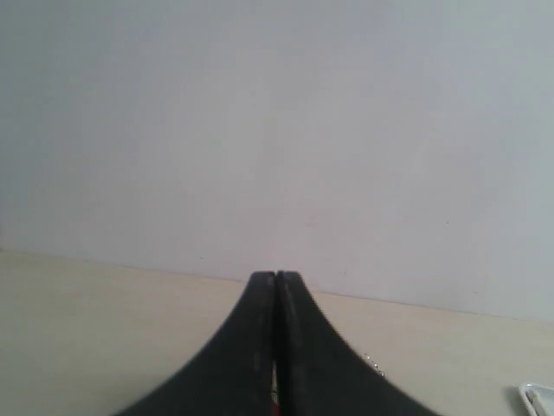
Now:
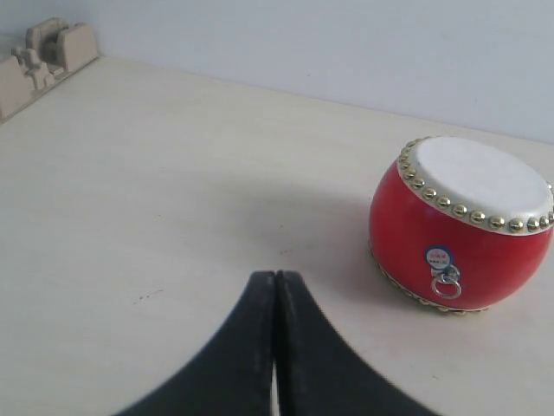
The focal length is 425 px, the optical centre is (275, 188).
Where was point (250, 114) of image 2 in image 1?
[144, 301]
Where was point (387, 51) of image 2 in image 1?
[266, 235]
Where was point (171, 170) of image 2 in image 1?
[57, 378]
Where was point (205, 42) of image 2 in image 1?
[103, 234]
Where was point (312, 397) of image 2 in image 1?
on the gripper
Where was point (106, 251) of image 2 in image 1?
out of view
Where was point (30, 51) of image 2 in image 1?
out of view
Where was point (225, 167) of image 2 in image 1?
[113, 367]
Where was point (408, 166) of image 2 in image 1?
hidden
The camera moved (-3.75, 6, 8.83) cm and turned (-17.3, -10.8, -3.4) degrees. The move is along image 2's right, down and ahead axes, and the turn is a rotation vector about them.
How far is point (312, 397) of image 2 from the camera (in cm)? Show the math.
In image 1: it moves with the camera, so can't triangulate
Depth ≈ 6.2 cm
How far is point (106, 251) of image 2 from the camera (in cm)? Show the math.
In image 1: out of view, so can't triangulate
Depth ≈ 35.2 cm
